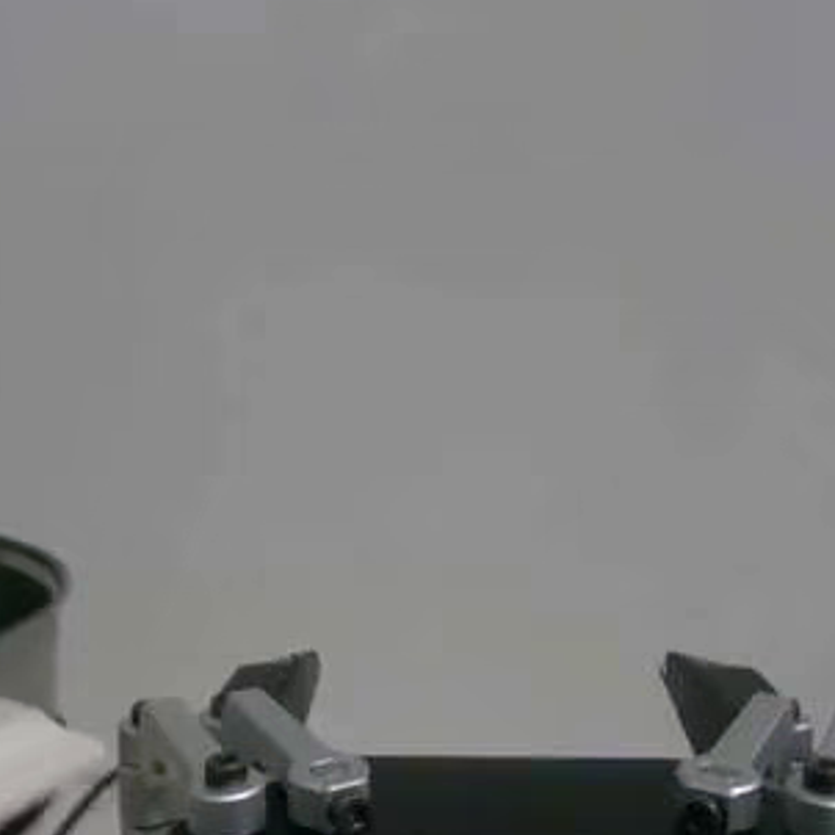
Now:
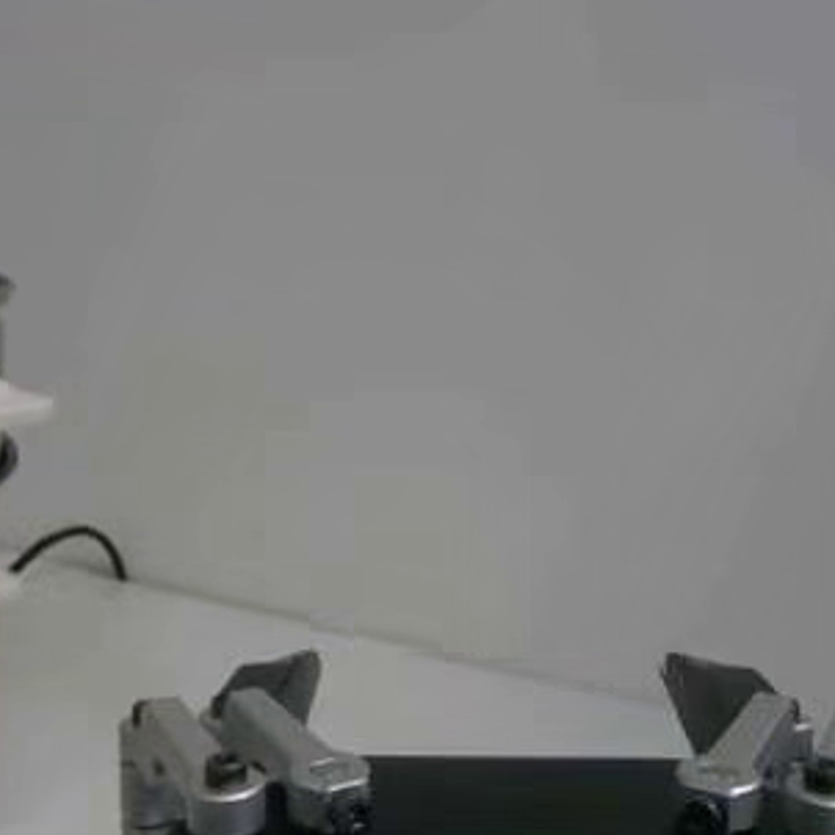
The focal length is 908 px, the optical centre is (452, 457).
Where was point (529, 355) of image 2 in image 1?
[598, 577]
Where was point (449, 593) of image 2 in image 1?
hidden
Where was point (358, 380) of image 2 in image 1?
[421, 603]
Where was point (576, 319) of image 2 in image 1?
[645, 540]
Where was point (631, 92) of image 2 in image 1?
[688, 312]
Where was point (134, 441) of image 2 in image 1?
[196, 664]
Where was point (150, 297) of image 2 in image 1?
[211, 520]
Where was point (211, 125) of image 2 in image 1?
[268, 354]
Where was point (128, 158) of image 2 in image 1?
[188, 386]
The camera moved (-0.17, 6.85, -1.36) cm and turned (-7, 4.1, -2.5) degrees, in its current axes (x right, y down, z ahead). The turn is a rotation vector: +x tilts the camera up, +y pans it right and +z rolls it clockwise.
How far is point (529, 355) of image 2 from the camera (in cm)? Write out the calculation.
Same point in image 1: (598, 577)
Lens distortion: small
Corrected for the turn = (598, 577) rotated by (7, -4.1, 2.5) degrees = (528, 470)
Shift in y = 470 - 355 = 115 px
Pixels from centre = 470 - 457 = 13 px
Depth = (focal length * move down - pixels from centre * move ahead) / shift = (908 * 6.85 - 13 * (-1.36)) / 115 = (6219.8 - (-17.68)) / 115 = 6237.48 / 115 = 54.2 cm
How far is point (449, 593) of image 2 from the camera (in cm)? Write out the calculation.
Same point in image 1: hidden, so can't triangulate
Estimated depth ≈ 58.3 cm
